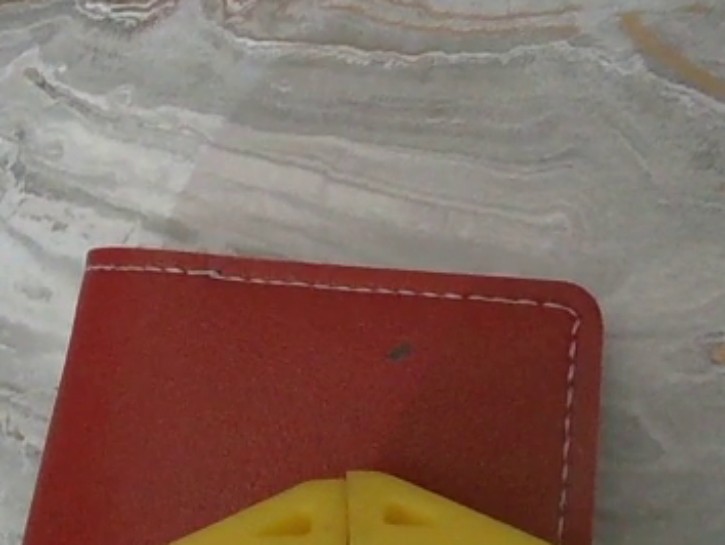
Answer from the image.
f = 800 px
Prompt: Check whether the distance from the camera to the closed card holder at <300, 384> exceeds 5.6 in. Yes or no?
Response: no

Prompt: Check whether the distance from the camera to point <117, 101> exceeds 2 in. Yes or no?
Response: yes

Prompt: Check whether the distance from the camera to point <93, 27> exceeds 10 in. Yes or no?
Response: no

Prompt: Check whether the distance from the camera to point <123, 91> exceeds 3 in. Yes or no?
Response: yes

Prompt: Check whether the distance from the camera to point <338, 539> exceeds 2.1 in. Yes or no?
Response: yes

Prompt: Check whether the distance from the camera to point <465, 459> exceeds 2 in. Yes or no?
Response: yes

